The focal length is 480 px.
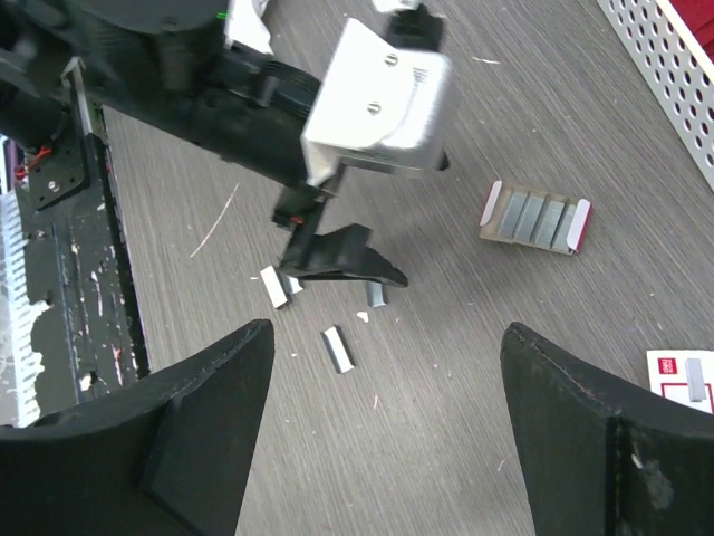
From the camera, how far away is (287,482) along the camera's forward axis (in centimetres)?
35.0

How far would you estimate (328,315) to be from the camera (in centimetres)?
38.2

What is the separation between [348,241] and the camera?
8.75 inches

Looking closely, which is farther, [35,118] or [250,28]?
[35,118]

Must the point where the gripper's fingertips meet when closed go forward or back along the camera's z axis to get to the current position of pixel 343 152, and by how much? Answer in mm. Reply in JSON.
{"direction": "forward", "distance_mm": 45}

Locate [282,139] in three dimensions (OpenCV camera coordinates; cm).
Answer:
(-3.5, -6.2, 23.8)

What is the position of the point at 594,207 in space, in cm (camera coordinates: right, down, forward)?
(17.0, -4.4, 33.5)

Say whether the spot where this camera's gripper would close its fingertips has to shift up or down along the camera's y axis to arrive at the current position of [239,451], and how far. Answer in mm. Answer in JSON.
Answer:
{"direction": "down", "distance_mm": 25}

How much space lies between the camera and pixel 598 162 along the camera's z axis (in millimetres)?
344

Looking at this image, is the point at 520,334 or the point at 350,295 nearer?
the point at 520,334

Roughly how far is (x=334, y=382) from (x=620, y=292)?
21.2 centimetres

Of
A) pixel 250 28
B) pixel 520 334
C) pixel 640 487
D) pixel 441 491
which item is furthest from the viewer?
pixel 250 28

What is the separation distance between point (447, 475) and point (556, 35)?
0.356 meters

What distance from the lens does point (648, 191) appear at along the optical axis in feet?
1.065

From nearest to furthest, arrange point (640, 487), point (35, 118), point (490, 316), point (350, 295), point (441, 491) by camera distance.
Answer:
point (640, 487)
point (441, 491)
point (490, 316)
point (350, 295)
point (35, 118)

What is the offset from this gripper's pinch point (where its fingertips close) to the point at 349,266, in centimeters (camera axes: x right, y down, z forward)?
(-1.1, -2.1, 7.5)

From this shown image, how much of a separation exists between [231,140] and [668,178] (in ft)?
0.957

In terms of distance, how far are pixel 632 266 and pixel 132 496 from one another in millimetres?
327

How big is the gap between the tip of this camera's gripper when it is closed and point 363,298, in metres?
0.226

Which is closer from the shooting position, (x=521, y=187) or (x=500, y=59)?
(x=521, y=187)

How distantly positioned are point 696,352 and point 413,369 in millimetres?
180

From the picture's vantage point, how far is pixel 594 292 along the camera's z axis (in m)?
0.316

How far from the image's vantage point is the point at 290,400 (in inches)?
14.55

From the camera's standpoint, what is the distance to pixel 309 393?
0.366 meters

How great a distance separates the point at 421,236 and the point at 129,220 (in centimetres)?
29.6

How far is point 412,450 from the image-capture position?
0.326 metres

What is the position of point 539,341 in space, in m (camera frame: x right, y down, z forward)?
(0.047, 0.019, 0.120)
